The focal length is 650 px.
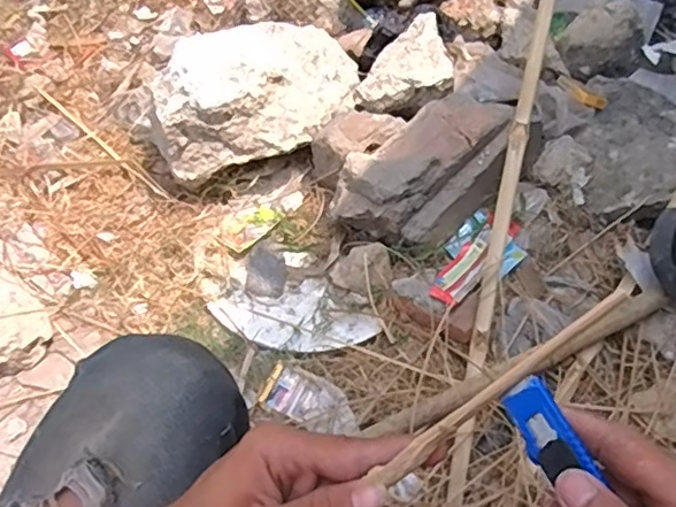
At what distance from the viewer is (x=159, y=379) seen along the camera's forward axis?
0.391m

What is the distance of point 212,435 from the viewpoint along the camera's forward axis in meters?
0.391

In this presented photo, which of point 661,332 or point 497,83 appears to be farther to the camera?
point 497,83

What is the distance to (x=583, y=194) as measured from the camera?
1.070 meters

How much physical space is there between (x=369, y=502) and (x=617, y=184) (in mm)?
904

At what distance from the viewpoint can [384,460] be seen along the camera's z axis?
317mm

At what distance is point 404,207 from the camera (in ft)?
3.186

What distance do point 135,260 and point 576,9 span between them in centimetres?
98.3

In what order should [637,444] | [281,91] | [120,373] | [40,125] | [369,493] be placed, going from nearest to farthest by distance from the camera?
[637,444] < [369,493] < [120,373] < [281,91] < [40,125]

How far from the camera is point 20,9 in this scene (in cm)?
144.5

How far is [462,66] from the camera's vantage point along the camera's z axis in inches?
49.21

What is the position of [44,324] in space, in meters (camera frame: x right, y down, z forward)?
(-0.434, 0.105, 0.987)

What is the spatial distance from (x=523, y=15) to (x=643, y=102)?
0.291 meters

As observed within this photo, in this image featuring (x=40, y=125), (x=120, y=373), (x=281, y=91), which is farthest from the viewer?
(x=40, y=125)

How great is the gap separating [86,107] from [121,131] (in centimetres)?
10.8

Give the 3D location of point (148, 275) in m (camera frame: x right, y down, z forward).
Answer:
(-0.305, 0.035, 1.071)

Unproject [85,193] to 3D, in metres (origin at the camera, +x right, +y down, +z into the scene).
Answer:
(-0.443, -0.106, 1.167)

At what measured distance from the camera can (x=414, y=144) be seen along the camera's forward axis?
1010 millimetres

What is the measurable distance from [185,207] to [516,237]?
0.560 m

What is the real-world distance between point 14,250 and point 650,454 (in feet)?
3.470

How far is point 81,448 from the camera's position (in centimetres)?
36.9

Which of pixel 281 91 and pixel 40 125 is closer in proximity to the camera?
pixel 281 91

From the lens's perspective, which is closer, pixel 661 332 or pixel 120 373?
pixel 120 373
